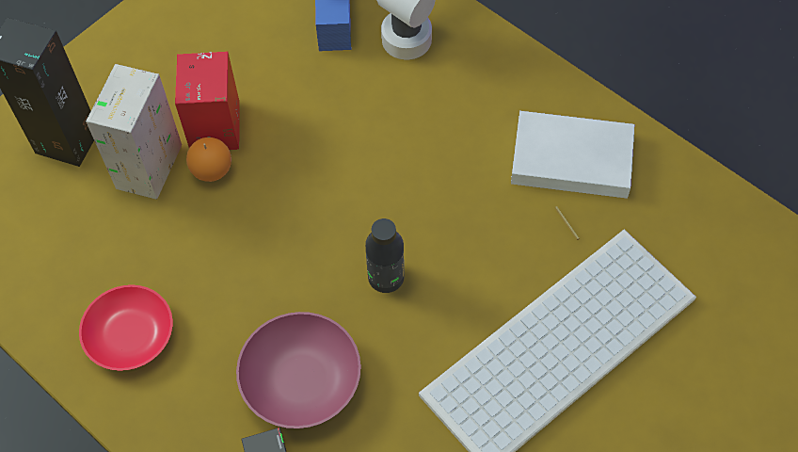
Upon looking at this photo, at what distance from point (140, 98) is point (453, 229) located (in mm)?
442

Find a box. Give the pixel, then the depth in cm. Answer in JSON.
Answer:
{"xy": [43, 91], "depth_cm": 143.6}

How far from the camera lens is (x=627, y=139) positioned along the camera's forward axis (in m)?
1.568

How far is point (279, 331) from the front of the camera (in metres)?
1.445

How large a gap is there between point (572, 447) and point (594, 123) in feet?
1.504

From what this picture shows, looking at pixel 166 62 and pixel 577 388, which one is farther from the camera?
pixel 166 62

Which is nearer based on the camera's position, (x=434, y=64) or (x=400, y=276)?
(x=400, y=276)

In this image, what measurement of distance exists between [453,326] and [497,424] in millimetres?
146

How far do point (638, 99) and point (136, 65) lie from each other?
44.36 inches

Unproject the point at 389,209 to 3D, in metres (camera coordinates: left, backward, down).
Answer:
(0.013, -1.552, -0.022)

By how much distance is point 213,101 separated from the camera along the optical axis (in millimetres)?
1499

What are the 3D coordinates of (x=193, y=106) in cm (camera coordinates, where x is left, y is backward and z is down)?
(27.1, -150.6, -15.7)

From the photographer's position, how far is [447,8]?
1.720 m

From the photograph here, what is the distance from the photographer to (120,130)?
142.2 cm

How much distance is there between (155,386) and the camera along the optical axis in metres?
1.432

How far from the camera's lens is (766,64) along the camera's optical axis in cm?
241.4

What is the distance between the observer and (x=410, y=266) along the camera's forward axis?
59.40 inches

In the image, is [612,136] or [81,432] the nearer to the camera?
[612,136]
